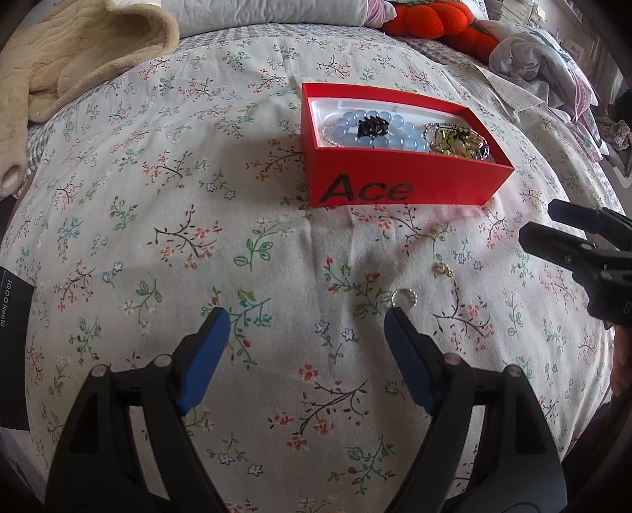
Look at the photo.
Check whether the distance from the camera to the small gold earring near (443, 268) exceeds 10 cm. Return a boolean.
True
How far off is pixel (257, 158) from whoever took this picture (centimeters)? Number only.
20.6
Need depth of the floral bedspread near (166, 205) from the camera. Give it in centimeters. Number only.
17.5
Is the distance from the camera to pixel (350, 126) greater than the distance to pixel (422, 426)? Return a boolean.
True
Could you figure out which of pixel (227, 131) and pixel (288, 53) is farther away?
pixel (288, 53)
